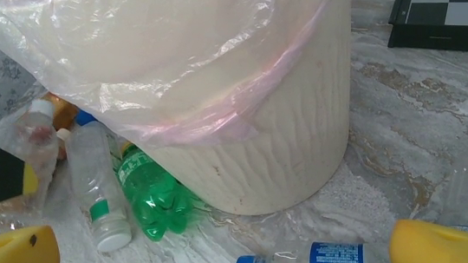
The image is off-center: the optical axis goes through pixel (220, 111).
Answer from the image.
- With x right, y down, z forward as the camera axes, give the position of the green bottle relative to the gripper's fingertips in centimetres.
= (-6.1, 6.1, 25.7)
